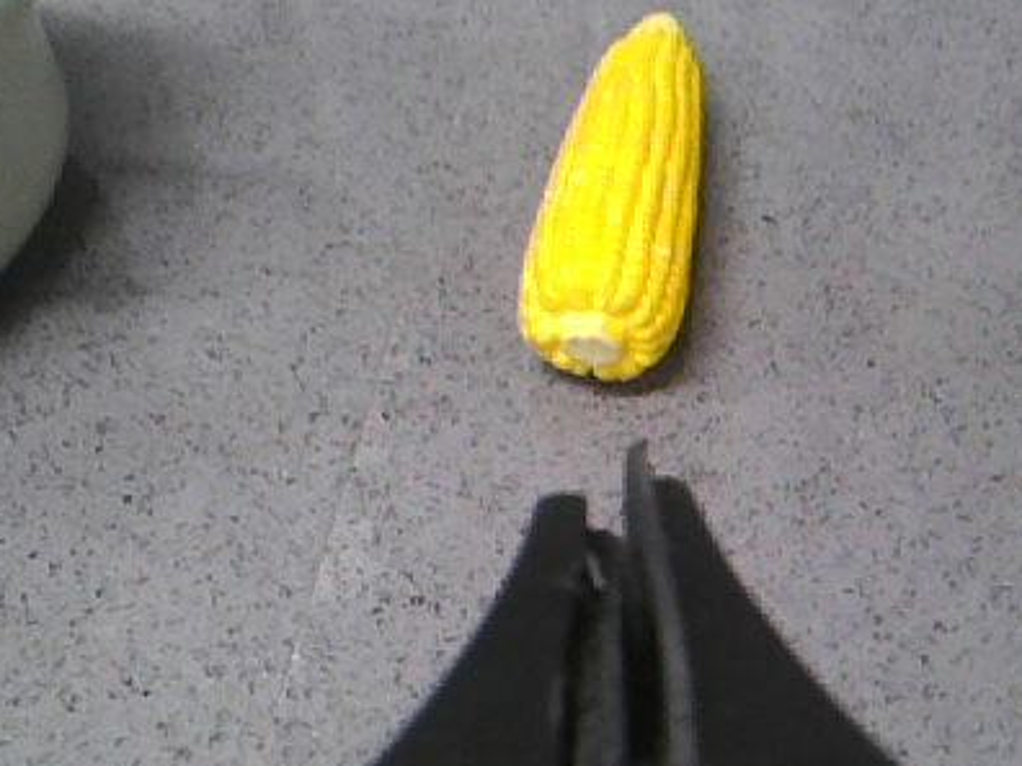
Not the length, the width: how wide is the corn?
=> 4.8 cm
Camera-to-corn range?
=> 37.8 cm
